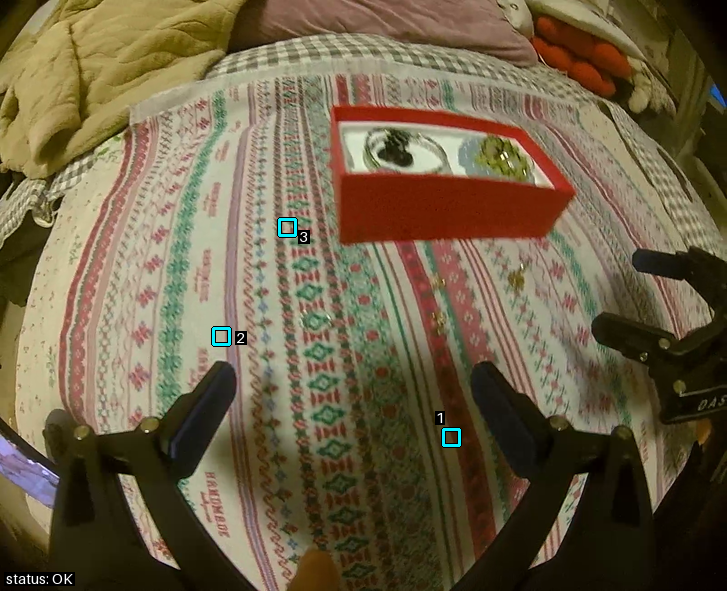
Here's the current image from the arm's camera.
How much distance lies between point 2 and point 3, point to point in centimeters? Roughly 8 centimeters.
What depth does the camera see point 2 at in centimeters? Around 15 centimeters.
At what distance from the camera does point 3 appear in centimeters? It's roughly 18 centimeters from the lens.
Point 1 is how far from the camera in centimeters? That's 12 centimeters.
